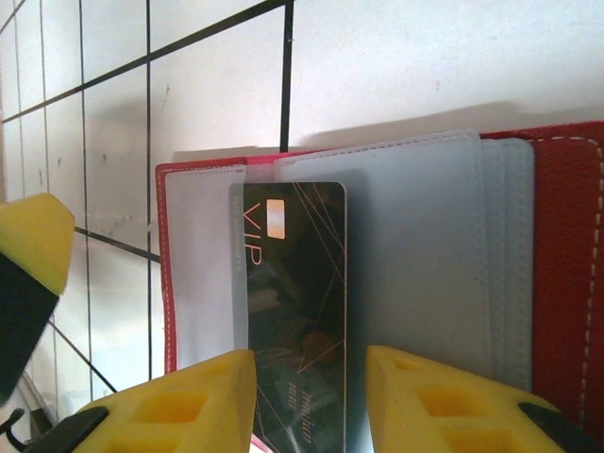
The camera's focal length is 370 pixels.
How far into the scene is the black VIP credit card at (294,284), counting from the camera (centimetres)?

10.5 cm

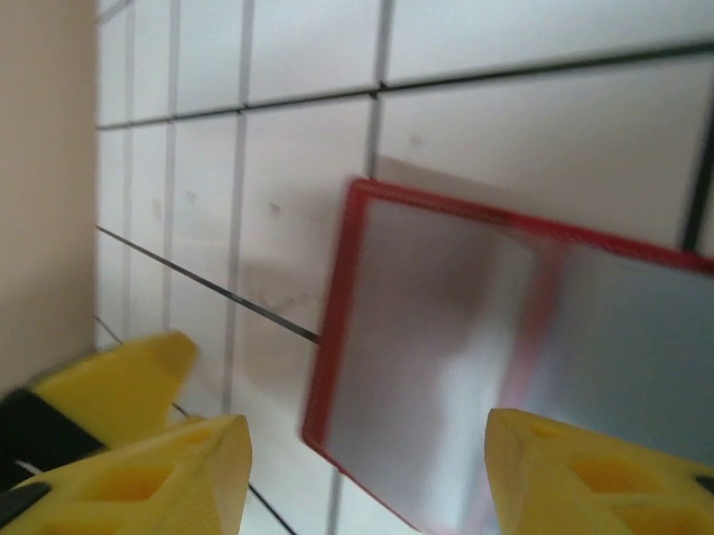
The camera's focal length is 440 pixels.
How far into the scene is the card holder at (446,369), counting from the camera (centimetres)?

14.1 cm

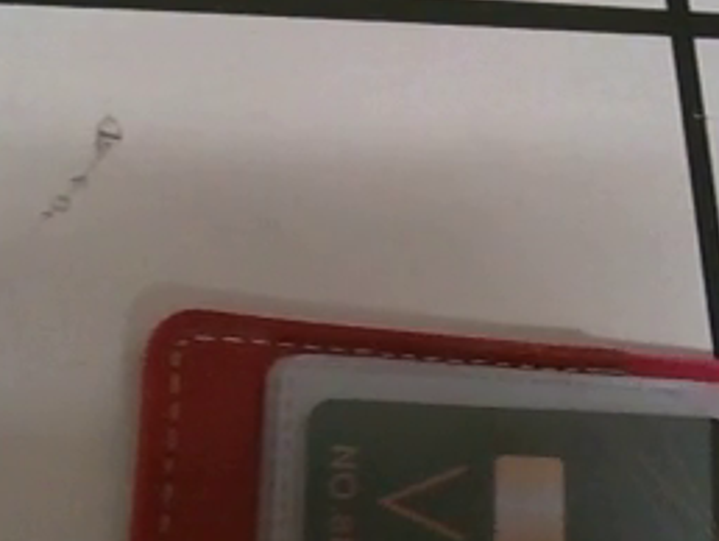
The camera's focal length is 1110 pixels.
How far into the scene is the spot at pixel (575,291), counting from the camera (centimetres)?

14.1 cm

